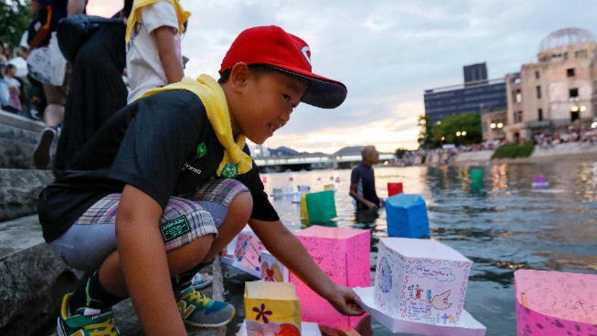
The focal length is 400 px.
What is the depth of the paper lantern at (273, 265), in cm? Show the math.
Endpoints: (267, 251), (267, 281)
True span ≈ 15.4 cm
Span in the image = 281 - 251 = 30 px
Distance from the camera = focal length × true span / span in the image = 400 × 15.4 / 30 = 205.3 cm
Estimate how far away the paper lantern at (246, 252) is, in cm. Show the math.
Endpoints: (250, 228), (244, 271)
True span ≈ 27.0 cm
Span in the image = √((250 - 244)² + (271 - 228)²) = 43 px
Distance from the camera = focal length × true span / span in the image = 400 × 27.0 / 43 = 251.2 cm
